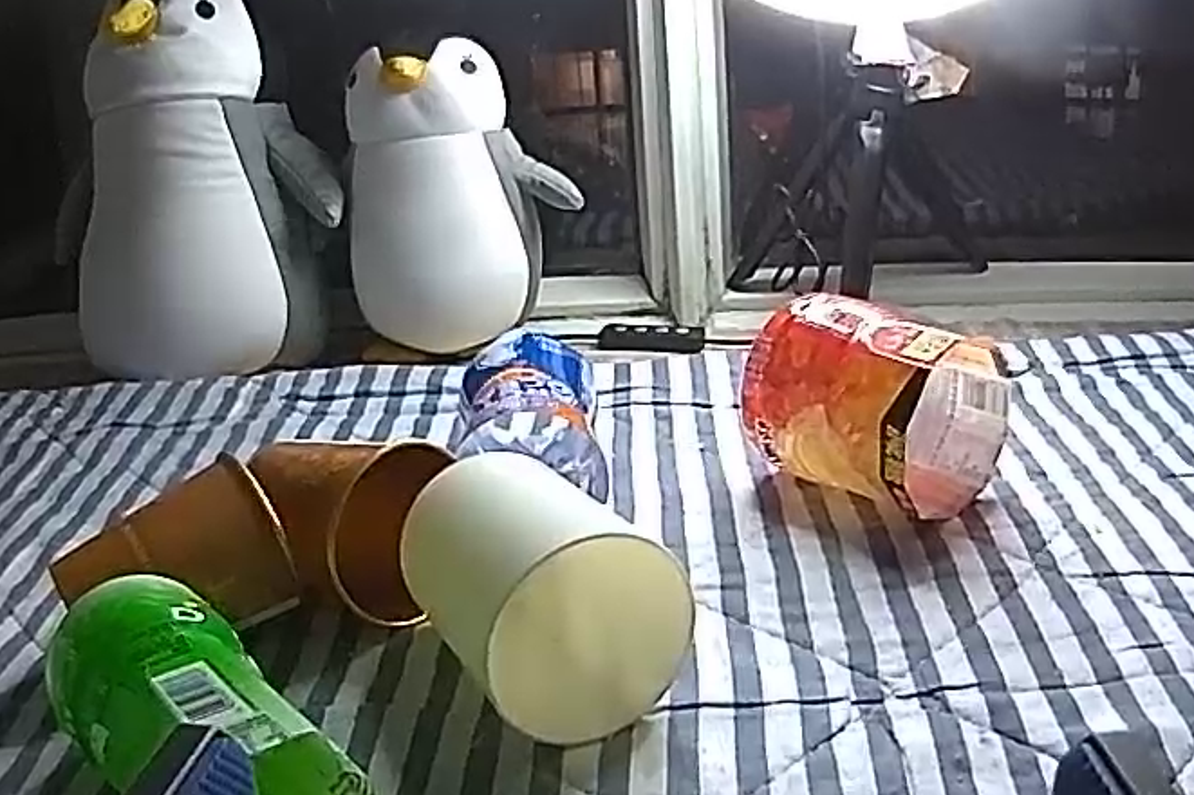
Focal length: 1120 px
Someone behind the camera has a finger on the cream cup @ (x=555, y=600). Should I tell them to slide it left or right to reach the orange-red cup @ (x=871, y=411)? Answer: right
From which side should air be blown at the orange-red cup @ (x=871, y=411) to move it away from the photo's middle, right or left? Answer: left
